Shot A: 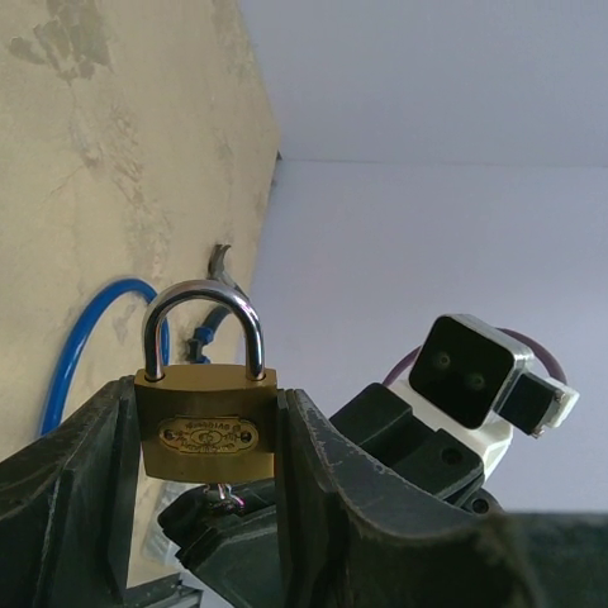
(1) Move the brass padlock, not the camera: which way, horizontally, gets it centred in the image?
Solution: Right.
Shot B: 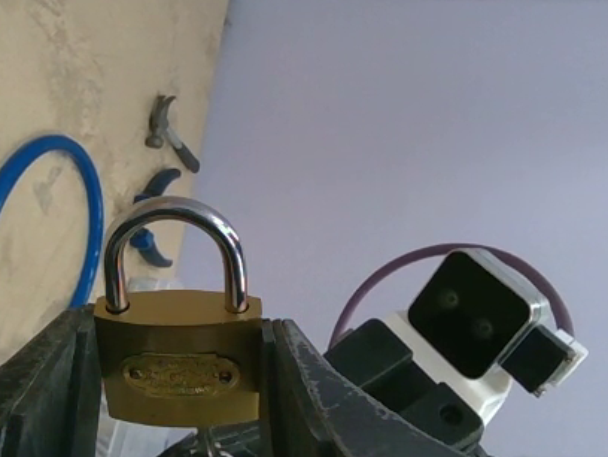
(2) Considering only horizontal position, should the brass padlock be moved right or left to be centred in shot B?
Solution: Right.
